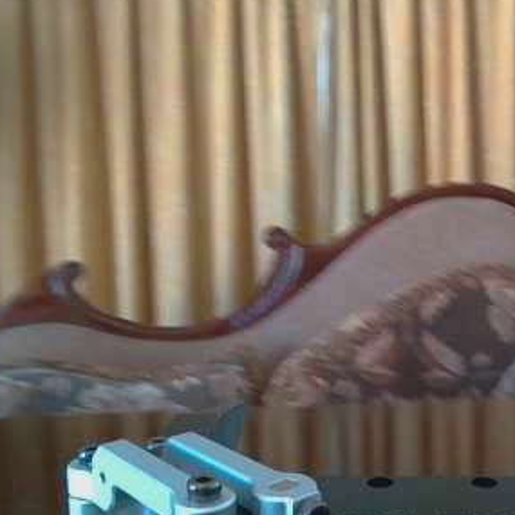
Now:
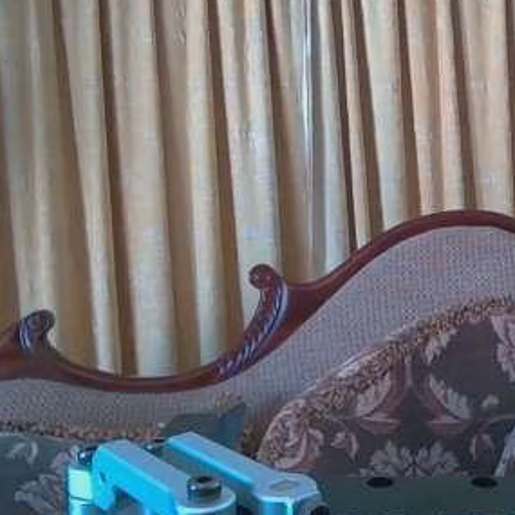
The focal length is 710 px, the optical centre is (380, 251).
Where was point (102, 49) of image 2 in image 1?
[131, 19]
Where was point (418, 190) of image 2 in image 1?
[426, 163]
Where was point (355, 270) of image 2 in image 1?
[362, 234]
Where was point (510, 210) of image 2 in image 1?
[513, 185]
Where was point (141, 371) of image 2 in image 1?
[161, 321]
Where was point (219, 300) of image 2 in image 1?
[235, 259]
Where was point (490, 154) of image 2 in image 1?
[497, 131]
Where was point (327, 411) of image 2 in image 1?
[330, 361]
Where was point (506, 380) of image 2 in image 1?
[496, 339]
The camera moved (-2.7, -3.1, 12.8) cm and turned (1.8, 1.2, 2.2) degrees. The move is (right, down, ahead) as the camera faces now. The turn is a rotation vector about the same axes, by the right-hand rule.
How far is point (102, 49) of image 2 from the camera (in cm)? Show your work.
Same point in image 1: (131, 19)
Lens distortion: small
Without the rotation = (131, 19) rotated by (-1.8, -1.2, -2.2) degrees = (108, 52)
Parallax in x = 108 - 102 = 6 px, too small to triangulate
Depth ≈ 225.4 cm
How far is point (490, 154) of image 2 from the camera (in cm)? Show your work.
Same point in image 1: (497, 131)
Lens distortion: small
Without the rotation = (497, 131) rotated by (-1.8, -1.2, -2.2) degrees = (477, 150)
Parallax in x = 477 - 490 = -13 px
Pixels from centre = 477 - 380 = 97 px
Depth = (focal length × move right - pixels from centre × move ahead) / parallax = (710 × (-2.7) - 97 × 12.8) / (-13) = (-1917 - 1241.6) / (-13) = -3158.6 / (-13) = 243.0 cm
